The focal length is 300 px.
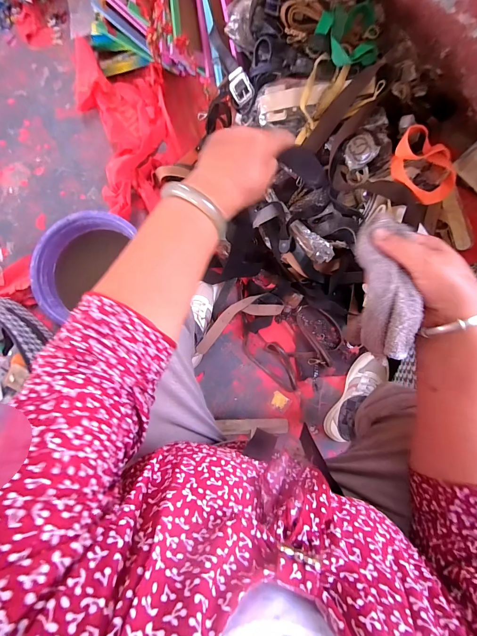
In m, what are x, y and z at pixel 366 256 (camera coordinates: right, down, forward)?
(0.119, -0.057, 0.282)

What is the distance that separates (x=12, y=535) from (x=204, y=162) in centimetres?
31.8

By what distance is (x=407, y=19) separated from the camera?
75.1 cm

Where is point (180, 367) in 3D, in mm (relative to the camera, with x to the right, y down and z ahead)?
(-77, 66, 404)

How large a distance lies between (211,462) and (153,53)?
97.5cm

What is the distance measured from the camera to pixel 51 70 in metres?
0.91

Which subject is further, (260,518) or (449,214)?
(449,214)

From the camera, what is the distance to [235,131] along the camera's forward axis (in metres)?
0.30

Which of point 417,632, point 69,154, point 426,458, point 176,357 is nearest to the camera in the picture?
point 417,632

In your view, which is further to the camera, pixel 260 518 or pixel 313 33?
pixel 313 33

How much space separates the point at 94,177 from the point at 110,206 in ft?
0.43

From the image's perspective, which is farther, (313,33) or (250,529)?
(313,33)

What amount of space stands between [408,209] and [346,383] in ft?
1.44

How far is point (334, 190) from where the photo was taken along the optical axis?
71.5 centimetres

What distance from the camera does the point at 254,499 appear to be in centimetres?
25.9

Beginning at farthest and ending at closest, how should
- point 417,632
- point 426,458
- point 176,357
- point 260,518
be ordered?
point 176,357, point 426,458, point 260,518, point 417,632

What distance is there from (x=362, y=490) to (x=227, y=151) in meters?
0.43

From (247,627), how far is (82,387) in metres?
0.19

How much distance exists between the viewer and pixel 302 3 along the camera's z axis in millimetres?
640

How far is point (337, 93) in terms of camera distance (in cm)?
68.3

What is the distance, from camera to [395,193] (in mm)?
671

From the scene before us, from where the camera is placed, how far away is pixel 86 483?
7.61 inches

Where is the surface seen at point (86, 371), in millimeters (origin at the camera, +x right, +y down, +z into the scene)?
(-123, 43, 245)
